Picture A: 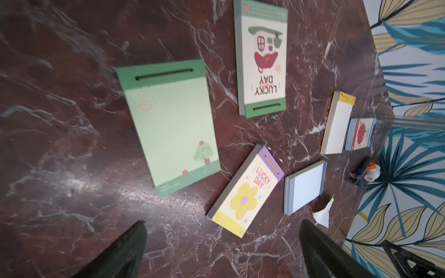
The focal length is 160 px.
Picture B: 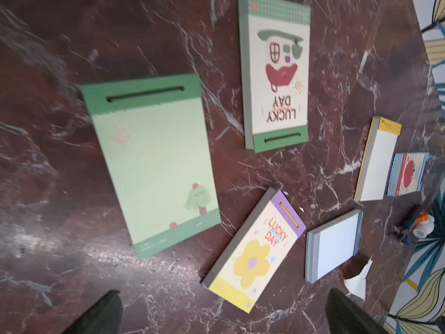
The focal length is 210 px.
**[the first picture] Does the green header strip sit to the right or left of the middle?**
Left

